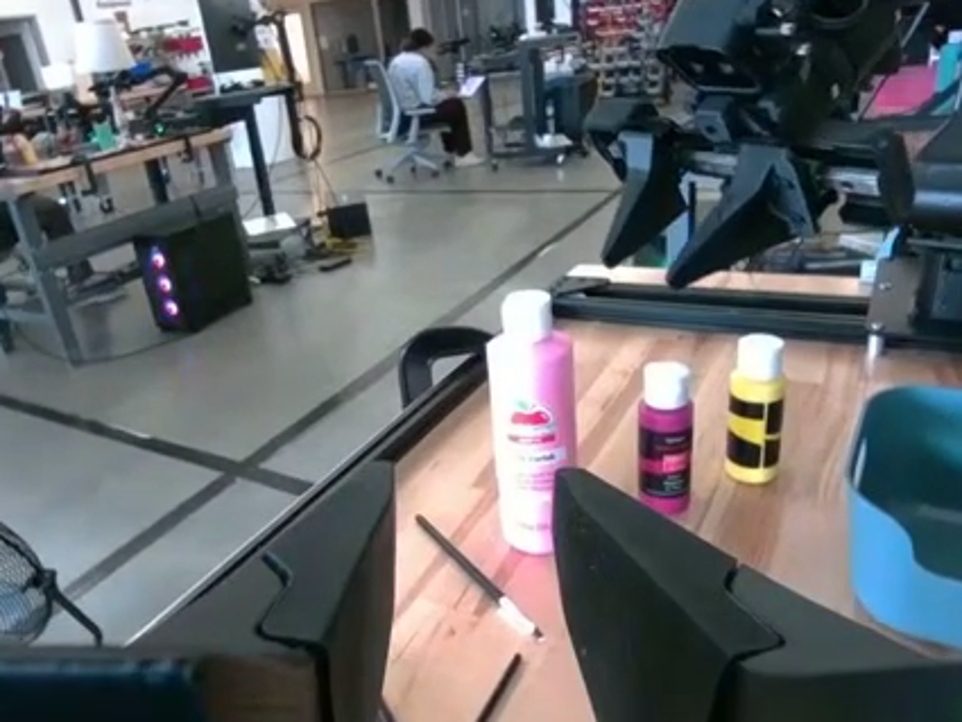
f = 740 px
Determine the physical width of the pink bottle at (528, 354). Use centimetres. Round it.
5 cm.
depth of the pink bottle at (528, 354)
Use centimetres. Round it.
41 cm.
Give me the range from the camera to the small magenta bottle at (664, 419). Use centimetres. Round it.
45 cm.
